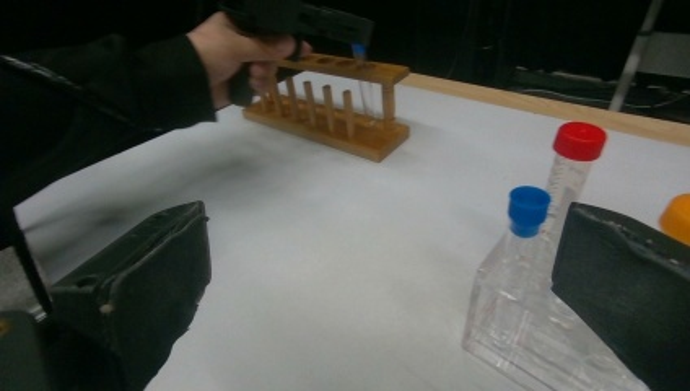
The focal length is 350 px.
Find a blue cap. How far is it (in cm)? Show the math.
Location: (531, 199)
Endpoints: (525, 237), (530, 187)
Apparent size = √((530 − 525)² + (237 − 187)²) = 50 px
Physical size ≈ 2.2 cm
Distance = focal length × physical size ÷ apparent size = 350 × 2.2 ÷ 50 = 15.4 cm
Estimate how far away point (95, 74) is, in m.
0.274
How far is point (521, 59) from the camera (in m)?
2.016
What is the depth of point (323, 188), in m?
0.368
